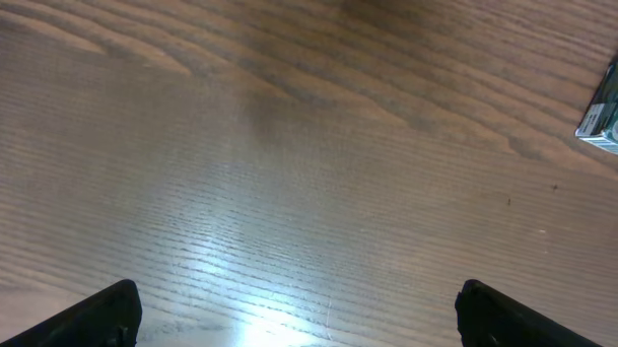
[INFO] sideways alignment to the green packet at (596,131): 22 cm right
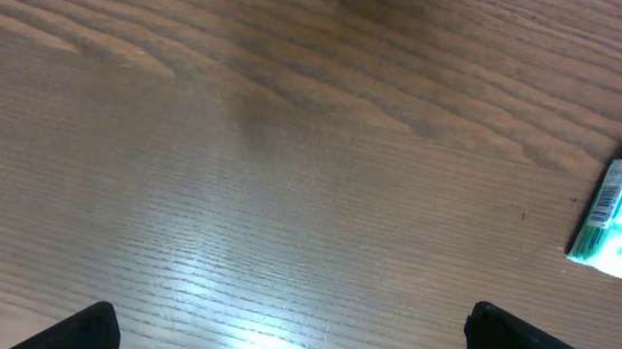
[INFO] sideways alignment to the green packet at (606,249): 21 cm right
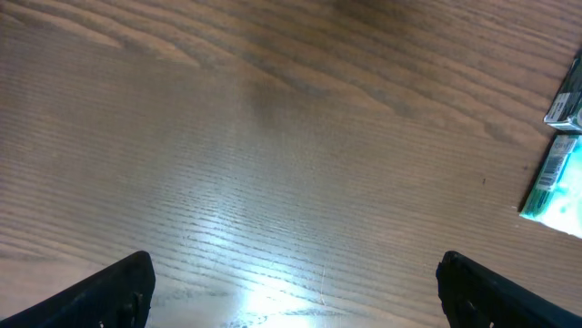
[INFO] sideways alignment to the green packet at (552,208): 21 cm right
